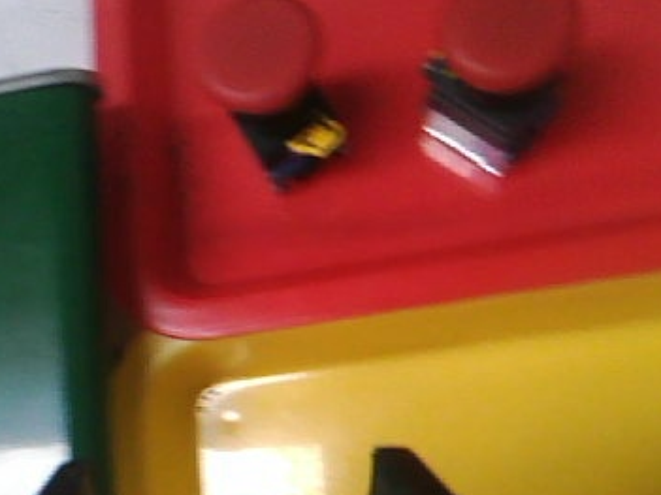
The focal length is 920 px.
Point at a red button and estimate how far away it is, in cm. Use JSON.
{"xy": [515, 15], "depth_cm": 26.3}
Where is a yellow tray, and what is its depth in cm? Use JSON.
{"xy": [635, 428], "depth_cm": 30.3}
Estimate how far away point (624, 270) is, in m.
0.283
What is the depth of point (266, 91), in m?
0.271
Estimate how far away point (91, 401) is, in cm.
26.7
